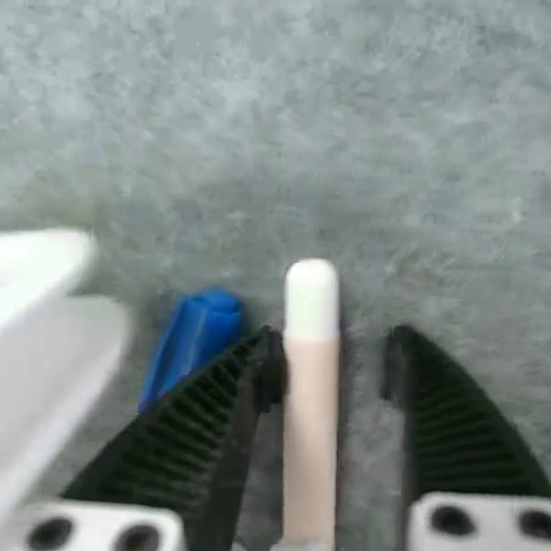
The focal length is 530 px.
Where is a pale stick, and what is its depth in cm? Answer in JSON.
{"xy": [311, 352], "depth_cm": 11.0}
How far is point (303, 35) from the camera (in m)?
0.104
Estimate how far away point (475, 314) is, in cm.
11.3
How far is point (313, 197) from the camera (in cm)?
11.0
